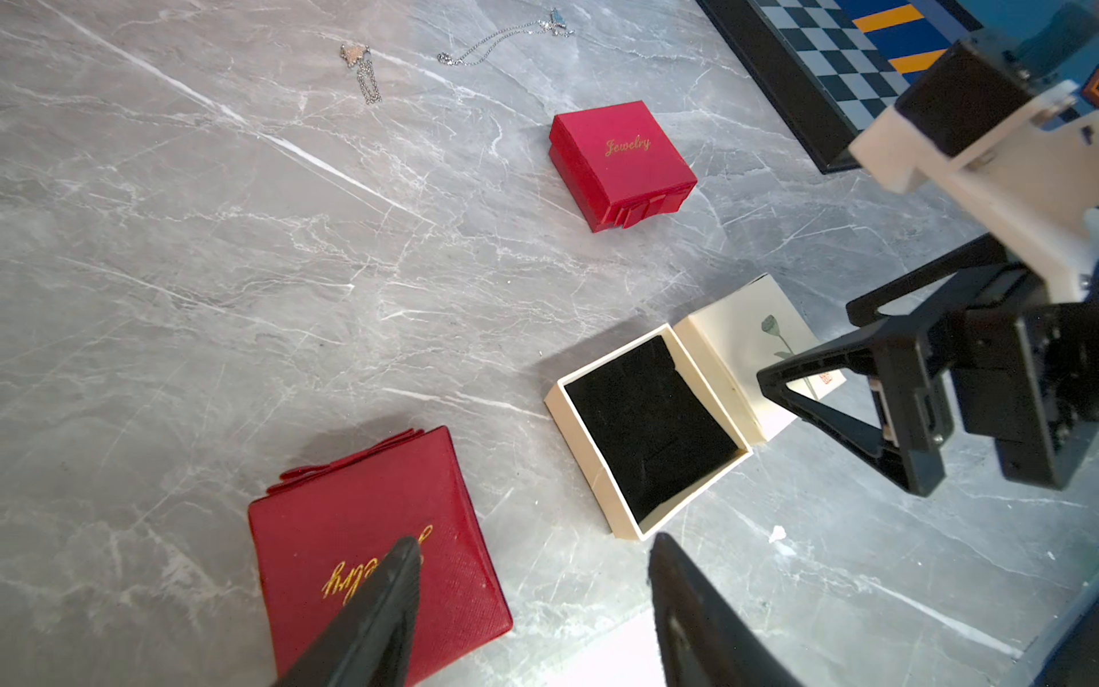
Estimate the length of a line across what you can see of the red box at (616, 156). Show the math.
True size ~ 9.3 cm
Opposite edges: (589, 109), (651, 216)
Apparent size = sqrt((651 - 589)**2 + (216 - 109)**2) = 124 px
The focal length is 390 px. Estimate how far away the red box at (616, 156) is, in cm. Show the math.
Depth = focal length * true size / apparent size = 390 * 9.3 / 124 = 29.3 cm
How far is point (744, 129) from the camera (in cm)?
39.9
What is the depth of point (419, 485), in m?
0.175
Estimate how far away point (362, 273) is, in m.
0.245
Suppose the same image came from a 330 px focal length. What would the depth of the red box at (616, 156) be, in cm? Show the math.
Depth = focal length * true size / apparent size = 330 * 9.3 / 124 = 24.8 cm
